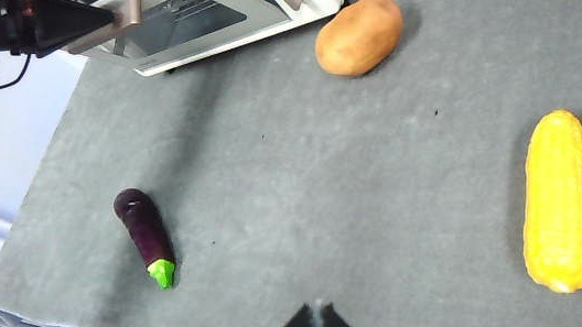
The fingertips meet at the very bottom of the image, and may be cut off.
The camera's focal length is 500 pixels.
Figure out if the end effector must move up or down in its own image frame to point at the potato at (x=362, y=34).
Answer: up
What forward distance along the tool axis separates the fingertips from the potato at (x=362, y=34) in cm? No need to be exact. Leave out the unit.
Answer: 39
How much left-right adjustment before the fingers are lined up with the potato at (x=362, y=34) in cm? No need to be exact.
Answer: 4 to the right
